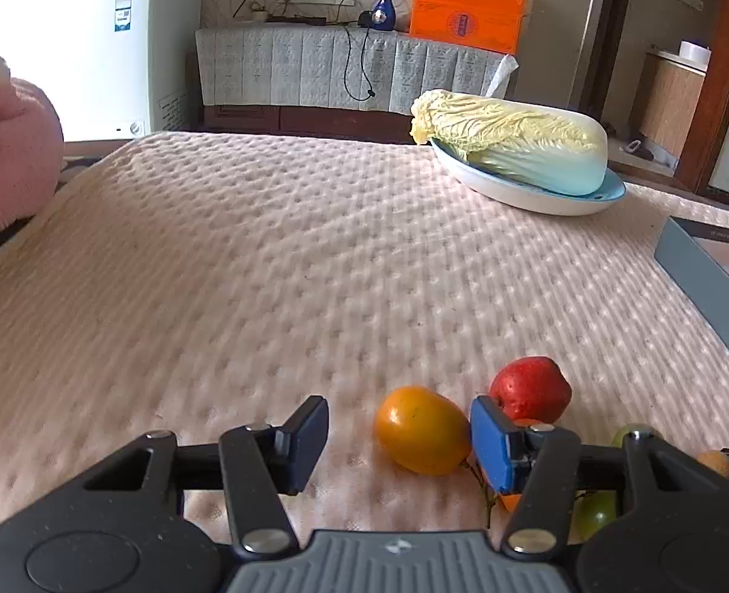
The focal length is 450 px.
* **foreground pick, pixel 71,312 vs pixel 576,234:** Pixel 71,312.
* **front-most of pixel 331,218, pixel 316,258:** Pixel 316,258.
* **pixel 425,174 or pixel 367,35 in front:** Pixel 425,174.
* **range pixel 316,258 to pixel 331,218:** 5.8 cm.
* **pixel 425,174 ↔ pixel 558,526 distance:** 39.2 cm.
